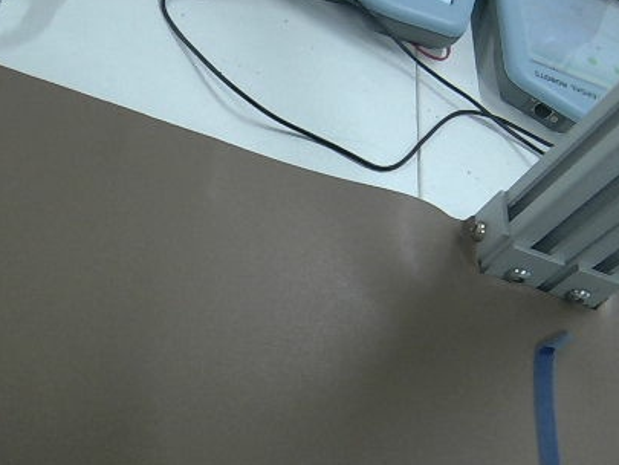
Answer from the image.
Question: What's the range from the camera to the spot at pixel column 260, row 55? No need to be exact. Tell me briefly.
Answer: Roughly 530 mm from the viewpoint.

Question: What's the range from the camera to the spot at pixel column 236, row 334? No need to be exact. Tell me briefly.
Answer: Roughly 262 mm from the viewpoint.

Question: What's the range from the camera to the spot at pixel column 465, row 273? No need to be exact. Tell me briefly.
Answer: Roughly 328 mm from the viewpoint.

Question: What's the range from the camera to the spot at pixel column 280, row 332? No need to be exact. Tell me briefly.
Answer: Roughly 270 mm from the viewpoint.

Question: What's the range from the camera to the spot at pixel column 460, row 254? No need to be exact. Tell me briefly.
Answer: Roughly 334 mm from the viewpoint.

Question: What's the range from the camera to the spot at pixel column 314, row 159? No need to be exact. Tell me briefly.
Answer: Roughly 492 mm from the viewpoint.

